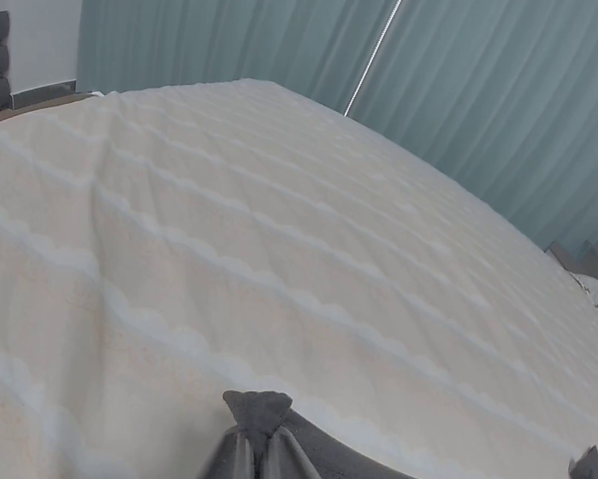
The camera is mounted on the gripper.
Q: Estimate the distance from the camera to the spot at pixel (x=102, y=405). Answer in m. Round it. Number only.
A: 0.10
Q: How much is the distance from the spot at pixel (x=106, y=124) to the spot at pixel (x=262, y=225), in m? Round it. Number only.
A: 0.25
Q: Does the spot at pixel (x=262, y=225) appear deeper in the image than the spot at pixel (x=106, y=124)? Reply YES or NO.
A: NO
Q: Given the spot at pixel (x=271, y=134) and the spot at pixel (x=173, y=35), return the one closer to the camera.
A: spot at pixel (x=271, y=134)
Q: Quick one: depth of the spot at pixel (x=287, y=203), in m? Round it. Number only.
A: 0.31
